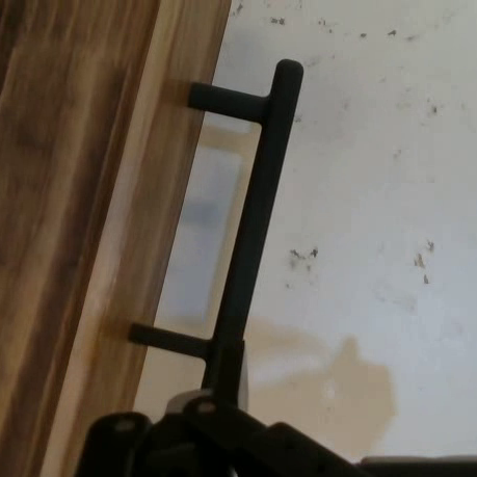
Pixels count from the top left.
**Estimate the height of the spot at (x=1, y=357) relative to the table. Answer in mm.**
138mm

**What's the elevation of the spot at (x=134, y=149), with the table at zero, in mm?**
124mm

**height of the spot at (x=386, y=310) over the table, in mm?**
0mm

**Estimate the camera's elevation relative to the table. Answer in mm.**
381mm

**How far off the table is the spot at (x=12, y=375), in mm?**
137mm

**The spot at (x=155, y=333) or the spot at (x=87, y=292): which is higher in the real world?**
the spot at (x=87, y=292)

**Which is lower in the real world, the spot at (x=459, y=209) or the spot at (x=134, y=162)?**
the spot at (x=459, y=209)

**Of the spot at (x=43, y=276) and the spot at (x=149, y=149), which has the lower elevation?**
the spot at (x=149, y=149)

